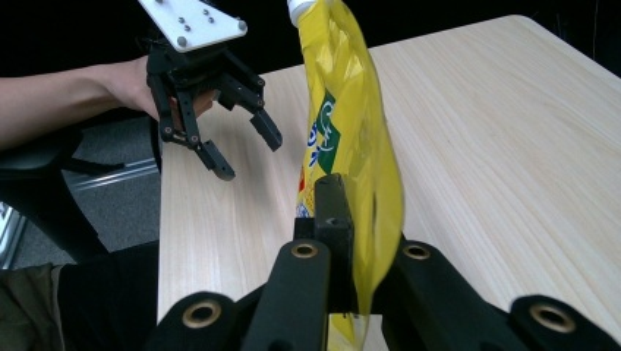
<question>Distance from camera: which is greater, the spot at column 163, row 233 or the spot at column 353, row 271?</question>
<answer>The spot at column 163, row 233.</answer>
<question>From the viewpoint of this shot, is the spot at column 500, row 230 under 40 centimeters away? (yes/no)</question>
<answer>Yes.</answer>
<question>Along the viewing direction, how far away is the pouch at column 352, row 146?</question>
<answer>10 centimeters.</answer>
